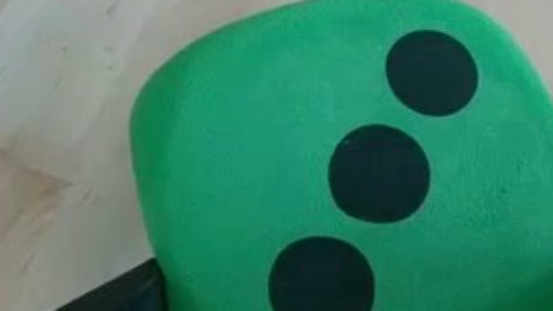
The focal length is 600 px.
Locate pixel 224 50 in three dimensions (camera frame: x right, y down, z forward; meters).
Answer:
(-0.009, -0.018, 0.108)

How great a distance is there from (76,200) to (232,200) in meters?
0.095

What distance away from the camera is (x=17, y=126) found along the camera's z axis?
0.187 metres

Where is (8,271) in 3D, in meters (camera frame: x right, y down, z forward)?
(-0.074, 0.033, 0.174)

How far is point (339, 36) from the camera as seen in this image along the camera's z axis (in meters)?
0.108

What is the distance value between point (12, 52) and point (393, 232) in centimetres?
14.6

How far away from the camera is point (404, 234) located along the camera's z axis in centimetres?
9.8

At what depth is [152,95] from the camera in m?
0.108

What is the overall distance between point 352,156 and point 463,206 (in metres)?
0.021

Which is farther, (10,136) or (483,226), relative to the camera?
(10,136)

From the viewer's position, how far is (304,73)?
4.16 inches

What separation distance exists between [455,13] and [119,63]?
0.117 meters

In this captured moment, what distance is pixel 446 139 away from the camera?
10.2 cm

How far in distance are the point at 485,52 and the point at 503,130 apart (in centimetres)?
1.5

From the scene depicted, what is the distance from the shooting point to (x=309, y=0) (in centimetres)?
11.2

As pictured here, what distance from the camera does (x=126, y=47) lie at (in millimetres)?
195

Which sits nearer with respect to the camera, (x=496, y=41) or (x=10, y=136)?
(x=496, y=41)

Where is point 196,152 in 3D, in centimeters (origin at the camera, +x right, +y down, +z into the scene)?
(-1.3, 0.0, 10.2)

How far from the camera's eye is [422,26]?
0.355 ft

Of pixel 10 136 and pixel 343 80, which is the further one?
pixel 10 136

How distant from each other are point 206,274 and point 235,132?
2.4 centimetres
